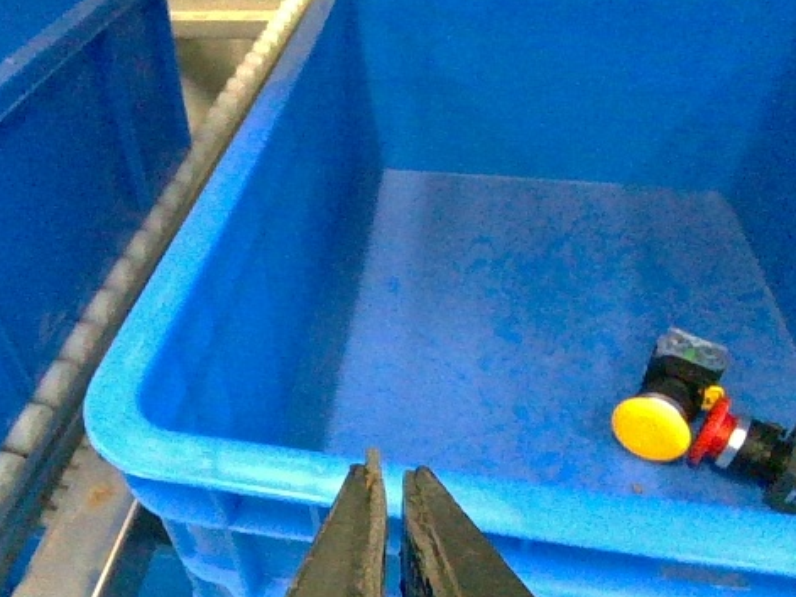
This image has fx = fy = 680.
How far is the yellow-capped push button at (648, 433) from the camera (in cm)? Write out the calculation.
Actual size ~ 3.5 cm
Edge pixels: (637, 456), (665, 400)
Apparent size = sqrt((665 - 637)**2 + (456 - 400)**2) = 63 px
Depth = focal length * actual size / apparent size = 680 * 3.5 / 63 = 37.8 cm
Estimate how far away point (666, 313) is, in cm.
45.4
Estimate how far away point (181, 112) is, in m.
0.627
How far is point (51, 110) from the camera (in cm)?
40.7
